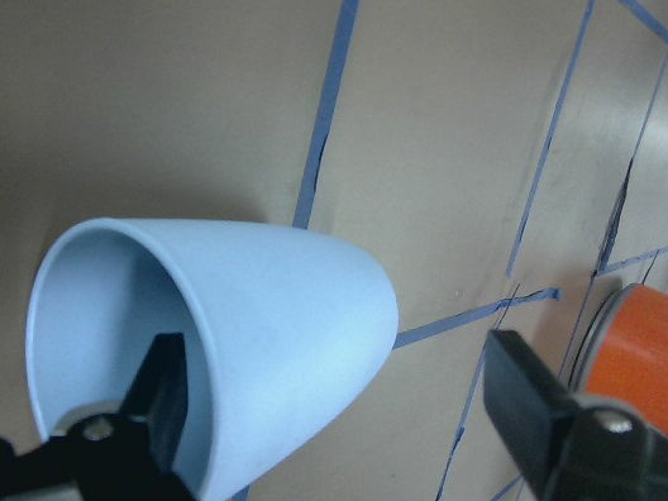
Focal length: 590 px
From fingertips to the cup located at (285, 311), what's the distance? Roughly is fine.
2 cm
